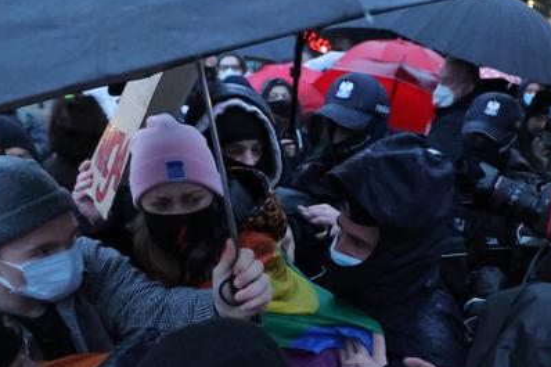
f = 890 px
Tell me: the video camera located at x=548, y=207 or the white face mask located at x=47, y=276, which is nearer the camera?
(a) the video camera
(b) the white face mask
(a)
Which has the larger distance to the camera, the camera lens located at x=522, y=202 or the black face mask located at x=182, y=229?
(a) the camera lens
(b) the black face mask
(b)
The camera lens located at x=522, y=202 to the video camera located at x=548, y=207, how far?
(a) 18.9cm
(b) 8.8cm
(a)
